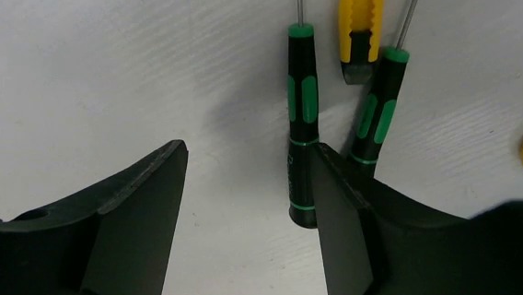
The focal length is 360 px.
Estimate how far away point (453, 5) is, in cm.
13.5
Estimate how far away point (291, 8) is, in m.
0.138
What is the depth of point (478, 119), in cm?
15.8
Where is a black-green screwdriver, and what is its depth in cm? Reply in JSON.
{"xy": [302, 88], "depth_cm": 14.4}
